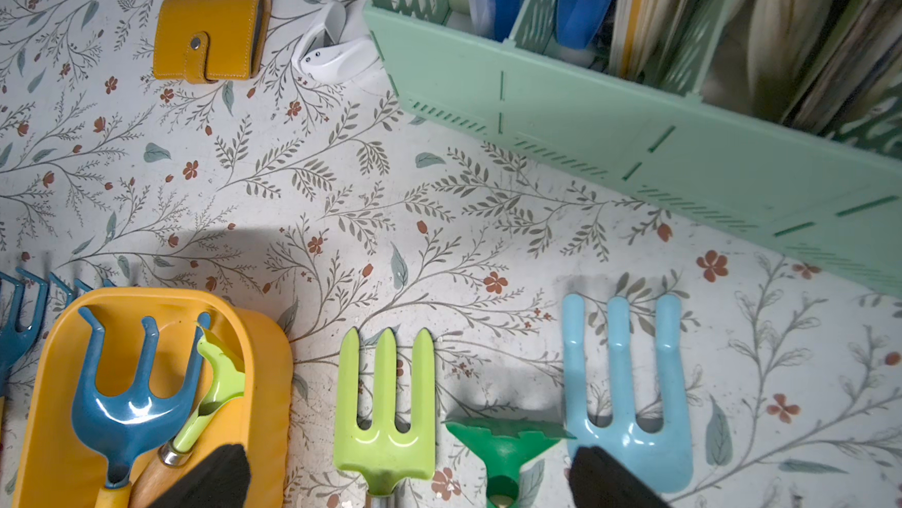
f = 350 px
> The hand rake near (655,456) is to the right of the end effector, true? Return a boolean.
True
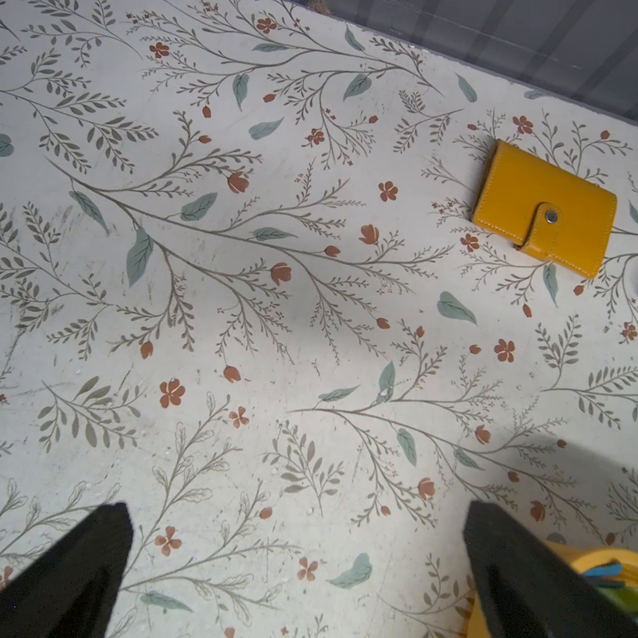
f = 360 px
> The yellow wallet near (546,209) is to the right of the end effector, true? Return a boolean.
True
